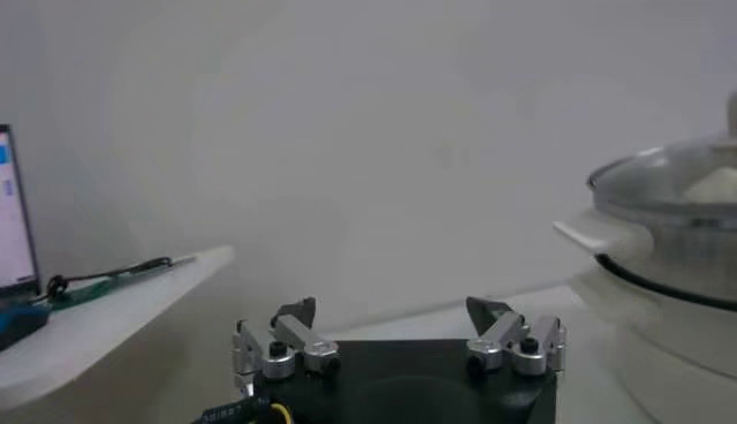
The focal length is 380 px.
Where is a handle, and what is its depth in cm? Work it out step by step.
Location: (605, 234)
Edge pixels: (562, 221), (650, 250)
Apparent span = sqrt((650 - 562)^2 + (250 - 221)^2) = 93 px
Physical span: about 7.9 cm
Distance from the camera = focal length * physical span / apparent span = 380 * 7.9 / 93 = 32.3 cm
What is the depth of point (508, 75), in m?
0.592
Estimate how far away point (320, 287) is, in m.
0.689
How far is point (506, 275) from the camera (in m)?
0.659
